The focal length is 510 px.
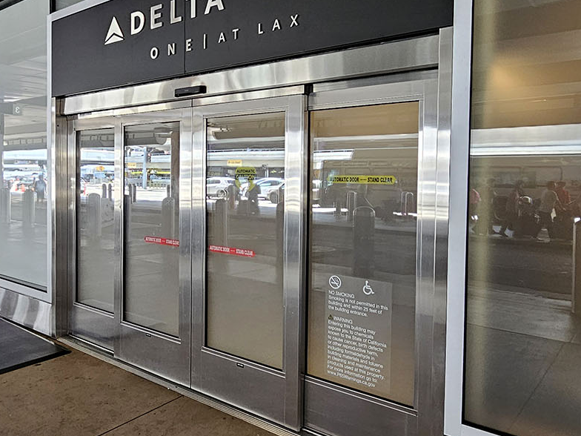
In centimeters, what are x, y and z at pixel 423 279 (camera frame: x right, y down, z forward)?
(75, 34, 306)

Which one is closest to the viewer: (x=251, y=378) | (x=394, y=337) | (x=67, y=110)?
(x=394, y=337)

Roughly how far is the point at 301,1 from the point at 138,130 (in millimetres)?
2080

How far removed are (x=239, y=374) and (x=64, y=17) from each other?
4.00 meters

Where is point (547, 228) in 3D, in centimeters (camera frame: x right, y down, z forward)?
(128, 4, 274)

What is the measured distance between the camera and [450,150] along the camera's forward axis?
2879mm

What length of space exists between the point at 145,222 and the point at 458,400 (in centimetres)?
296

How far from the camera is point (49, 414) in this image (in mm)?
3807

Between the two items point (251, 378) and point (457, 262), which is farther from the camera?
point (251, 378)

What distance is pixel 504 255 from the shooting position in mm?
2850

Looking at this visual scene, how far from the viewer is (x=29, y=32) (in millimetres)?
5587

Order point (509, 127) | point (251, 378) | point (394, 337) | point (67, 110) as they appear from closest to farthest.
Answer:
point (509, 127) → point (394, 337) → point (251, 378) → point (67, 110)

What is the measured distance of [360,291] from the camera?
3.41 meters

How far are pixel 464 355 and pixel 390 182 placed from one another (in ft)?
3.48

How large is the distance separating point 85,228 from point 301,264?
2862mm

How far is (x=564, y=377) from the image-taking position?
2.77m

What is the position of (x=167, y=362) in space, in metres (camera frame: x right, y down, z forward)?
(-1.10, 1.26, 4.48)

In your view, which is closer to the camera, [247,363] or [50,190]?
[247,363]

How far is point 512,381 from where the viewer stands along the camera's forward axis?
113 inches

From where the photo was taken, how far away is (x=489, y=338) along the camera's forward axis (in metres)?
2.91

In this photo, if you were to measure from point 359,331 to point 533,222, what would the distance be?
1.27m

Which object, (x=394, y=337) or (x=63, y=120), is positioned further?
(x=63, y=120)

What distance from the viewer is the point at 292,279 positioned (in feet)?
11.9
